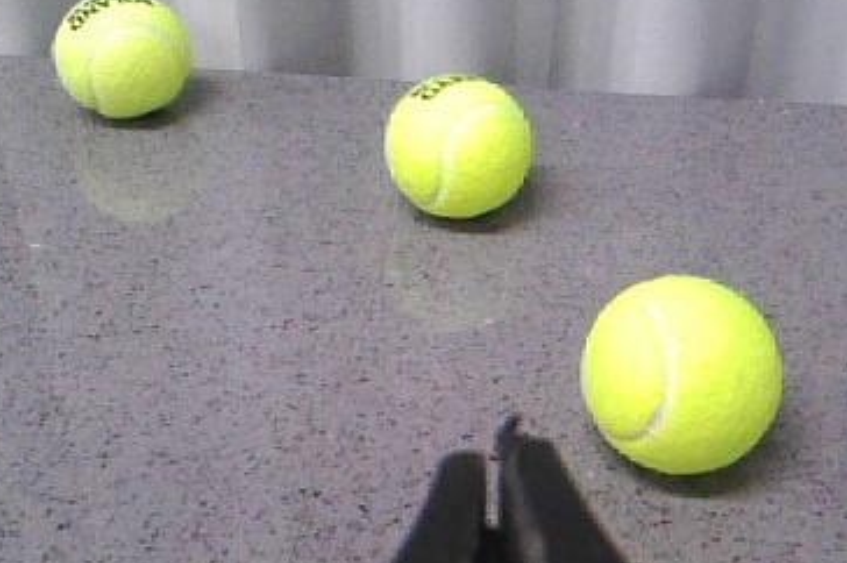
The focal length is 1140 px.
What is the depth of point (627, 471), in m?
0.398
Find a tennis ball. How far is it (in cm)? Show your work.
Location: (680, 371)
Edges: (582, 374), (783, 374)
Size in pixels = 783 − 582 = 201 px
Physical size ≈ 6.6 cm
Distance = focal length × physical size / size in pixels = 1140 × 6.6 / 201 = 37.4 cm
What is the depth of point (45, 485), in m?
0.385
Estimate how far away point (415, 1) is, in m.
0.666
